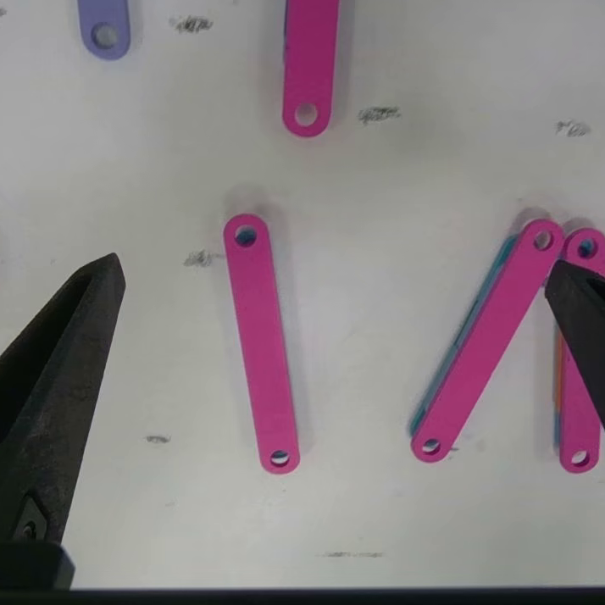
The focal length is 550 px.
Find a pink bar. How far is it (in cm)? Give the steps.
Pixel: (246, 235)
Edge pixels: (242, 346), (283, 341)
Size in the image = sqrt((283 - 242)^2 + (346 - 341)^2) = 41 px
True size: about 1.9 cm
Depth = focal length * true size / size in the image = 550 * 1.9 / 41 = 25.5 cm
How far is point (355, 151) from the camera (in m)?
0.241
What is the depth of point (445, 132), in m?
0.242
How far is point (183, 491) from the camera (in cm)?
28.4
